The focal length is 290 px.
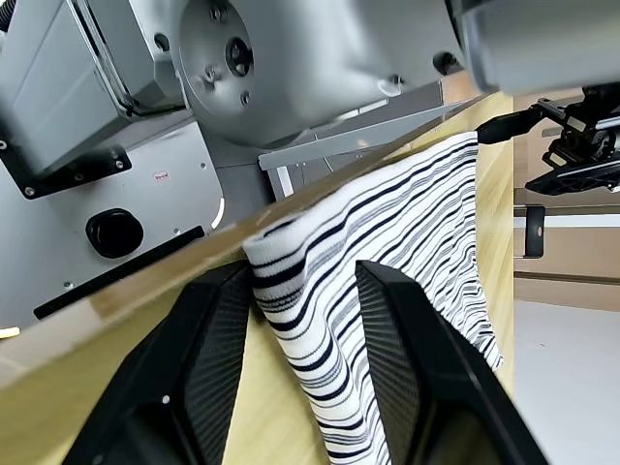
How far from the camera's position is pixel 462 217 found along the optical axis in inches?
10.61

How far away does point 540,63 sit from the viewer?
92mm

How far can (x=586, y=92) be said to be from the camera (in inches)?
10.34

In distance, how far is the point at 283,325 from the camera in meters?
0.10

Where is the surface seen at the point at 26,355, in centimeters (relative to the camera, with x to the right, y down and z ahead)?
(-6.9, 2.6, 7.1)

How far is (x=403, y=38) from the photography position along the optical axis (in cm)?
10.6

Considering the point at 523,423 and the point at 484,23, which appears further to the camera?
the point at 484,23

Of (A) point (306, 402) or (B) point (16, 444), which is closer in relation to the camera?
(B) point (16, 444)

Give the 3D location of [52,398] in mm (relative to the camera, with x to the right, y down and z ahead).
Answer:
(-61, 36, 69)

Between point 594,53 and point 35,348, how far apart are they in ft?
0.57

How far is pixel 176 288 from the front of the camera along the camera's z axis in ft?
0.28

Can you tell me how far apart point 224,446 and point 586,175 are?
352 mm

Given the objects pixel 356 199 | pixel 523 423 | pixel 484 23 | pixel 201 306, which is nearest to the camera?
pixel 523 423

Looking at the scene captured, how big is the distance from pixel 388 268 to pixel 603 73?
3.60 inches

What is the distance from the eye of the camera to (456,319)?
10.77 inches

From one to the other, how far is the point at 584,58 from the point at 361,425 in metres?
0.16

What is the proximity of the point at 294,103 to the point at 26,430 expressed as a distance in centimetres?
13.3

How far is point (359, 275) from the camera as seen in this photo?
0.10m

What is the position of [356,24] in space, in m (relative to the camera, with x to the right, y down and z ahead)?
(0.017, -0.082, 0.107)

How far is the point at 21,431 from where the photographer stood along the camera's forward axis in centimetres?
6.5

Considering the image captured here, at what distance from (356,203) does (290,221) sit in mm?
48

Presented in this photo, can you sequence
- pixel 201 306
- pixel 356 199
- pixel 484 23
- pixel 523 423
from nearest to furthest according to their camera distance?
pixel 523 423, pixel 201 306, pixel 484 23, pixel 356 199
